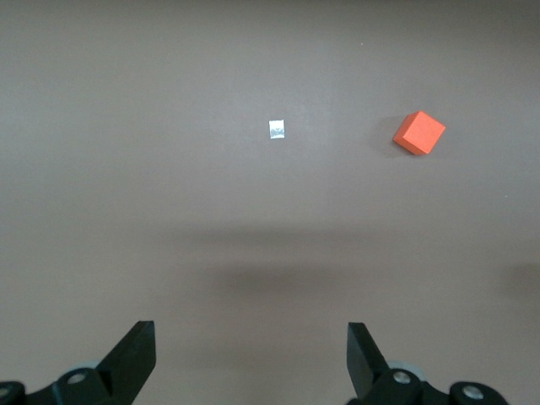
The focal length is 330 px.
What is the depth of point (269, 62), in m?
0.540
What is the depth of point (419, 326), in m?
0.595
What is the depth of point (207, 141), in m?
0.559
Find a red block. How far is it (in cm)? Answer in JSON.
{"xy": [420, 131], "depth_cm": 50.3}
